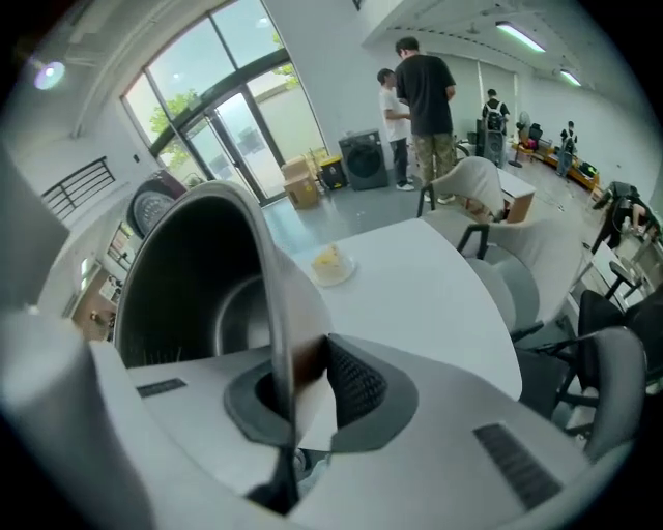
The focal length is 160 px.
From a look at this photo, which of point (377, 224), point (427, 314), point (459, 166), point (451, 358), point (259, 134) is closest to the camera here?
point (451, 358)

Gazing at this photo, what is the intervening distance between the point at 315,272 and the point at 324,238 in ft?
4.79

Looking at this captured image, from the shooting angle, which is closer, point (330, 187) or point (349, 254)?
point (349, 254)

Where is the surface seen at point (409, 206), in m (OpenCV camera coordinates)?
(1.017, -0.687, 1.802)

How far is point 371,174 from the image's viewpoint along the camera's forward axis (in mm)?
2188

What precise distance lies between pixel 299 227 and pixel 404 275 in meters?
2.11

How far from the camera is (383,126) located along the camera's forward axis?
7.494ft

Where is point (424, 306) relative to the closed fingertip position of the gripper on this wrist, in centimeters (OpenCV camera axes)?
(22.9, 5.6, 22.0)

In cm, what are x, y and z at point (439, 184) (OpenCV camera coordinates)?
(73.8, -50.8, 86.1)

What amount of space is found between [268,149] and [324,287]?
3.37 meters

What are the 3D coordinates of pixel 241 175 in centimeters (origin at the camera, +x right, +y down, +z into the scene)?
(-187.6, -182.4, 285.2)

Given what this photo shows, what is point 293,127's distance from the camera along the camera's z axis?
240.8cm

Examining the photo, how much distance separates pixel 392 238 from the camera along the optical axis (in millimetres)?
503

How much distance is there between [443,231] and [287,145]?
3.16 metres

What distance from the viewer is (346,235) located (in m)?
1.84

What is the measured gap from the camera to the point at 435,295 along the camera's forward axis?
0.33 metres

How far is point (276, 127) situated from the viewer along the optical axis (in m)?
2.36

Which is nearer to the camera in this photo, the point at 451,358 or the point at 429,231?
the point at 451,358

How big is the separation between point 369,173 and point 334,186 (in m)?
0.79

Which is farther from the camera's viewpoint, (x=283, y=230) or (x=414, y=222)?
(x=283, y=230)

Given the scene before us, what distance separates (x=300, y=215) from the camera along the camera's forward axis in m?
2.56

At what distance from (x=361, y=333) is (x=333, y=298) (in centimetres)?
12.6

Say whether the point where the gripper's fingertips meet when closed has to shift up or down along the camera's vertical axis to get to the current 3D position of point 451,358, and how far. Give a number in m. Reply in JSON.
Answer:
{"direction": "down", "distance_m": 0.143}

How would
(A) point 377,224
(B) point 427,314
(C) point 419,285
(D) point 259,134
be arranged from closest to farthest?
(B) point 427,314
(C) point 419,285
(A) point 377,224
(D) point 259,134

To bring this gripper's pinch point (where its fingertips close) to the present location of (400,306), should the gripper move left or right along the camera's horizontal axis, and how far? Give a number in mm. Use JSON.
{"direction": "right", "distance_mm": 177}

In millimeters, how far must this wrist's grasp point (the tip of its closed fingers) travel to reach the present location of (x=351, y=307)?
299

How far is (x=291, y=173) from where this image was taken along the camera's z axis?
8.577ft
